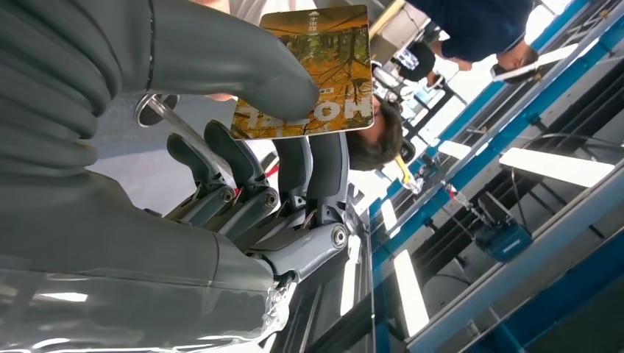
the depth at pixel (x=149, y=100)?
5.9 feet
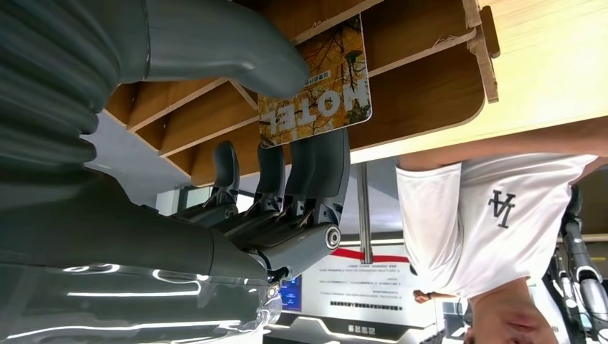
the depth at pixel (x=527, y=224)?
2.0 feet
